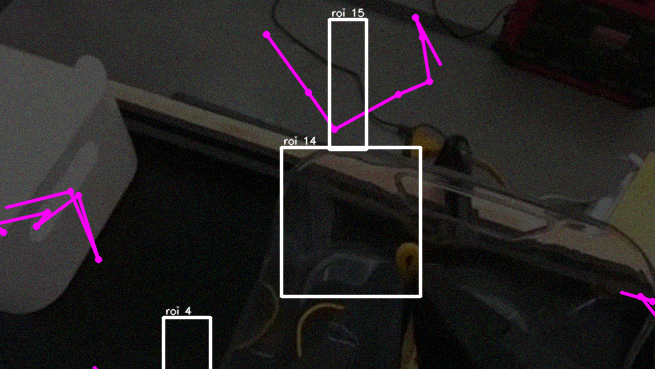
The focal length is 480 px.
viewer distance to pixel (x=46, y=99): 296mm
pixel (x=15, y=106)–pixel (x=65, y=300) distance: 120mm
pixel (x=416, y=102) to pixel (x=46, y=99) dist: 1200mm
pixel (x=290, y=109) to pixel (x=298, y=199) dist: 1169mm
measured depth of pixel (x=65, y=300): 290mm
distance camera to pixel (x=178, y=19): 1520mm
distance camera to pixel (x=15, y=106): 305mm
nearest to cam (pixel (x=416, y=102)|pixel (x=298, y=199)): pixel (x=298, y=199)
